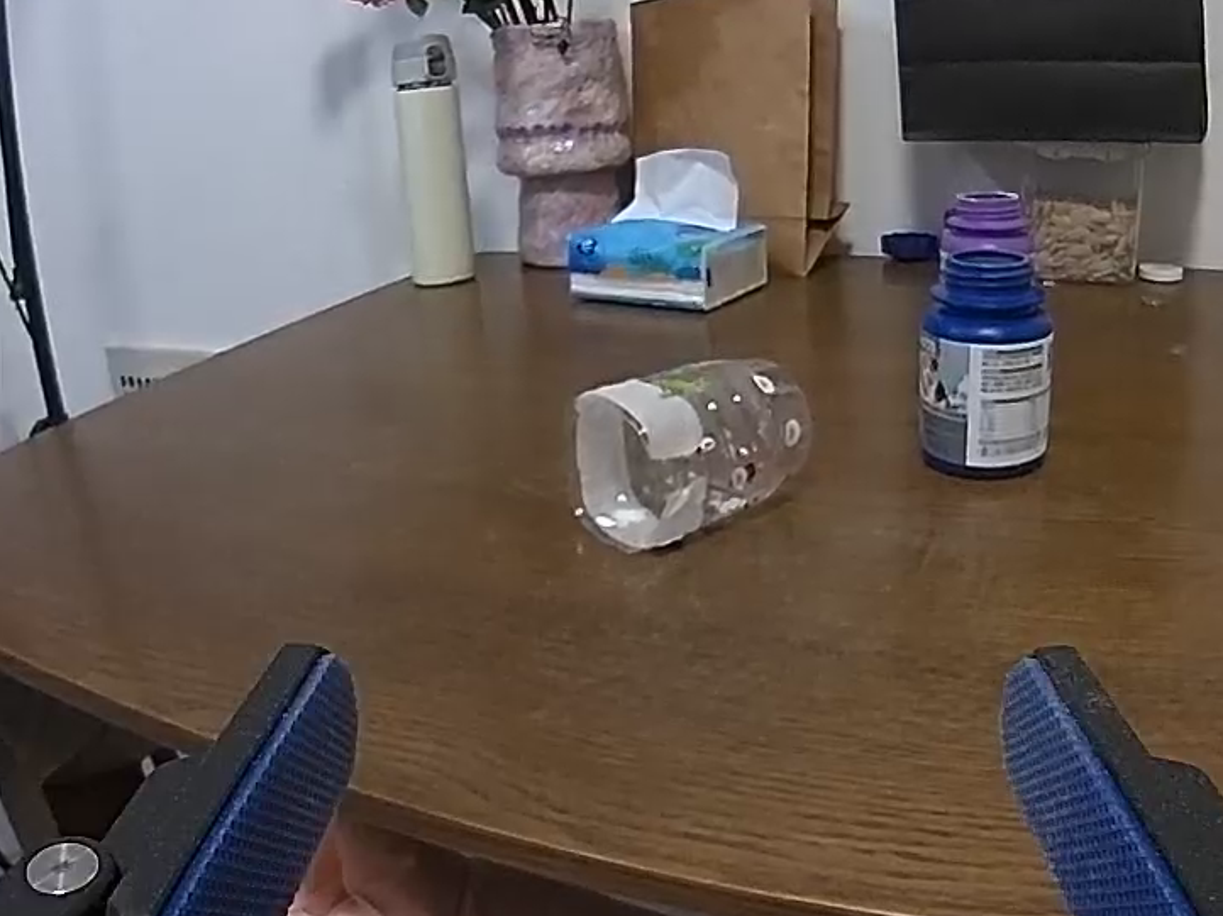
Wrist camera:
The tissue box at (632, 259) stays where it is. Does the dark blue bottle at (991, 329) need to be moved left or right to reach it?
Left.

Is the measured width of the dark blue bottle at (991, 329) above 100 mm?
No.

If the robot picked up the tissue box at (632, 259) and carried it to the dark blue bottle at (991, 329), would that object end up farther from the camera or closer to it than where it started?
Closer.

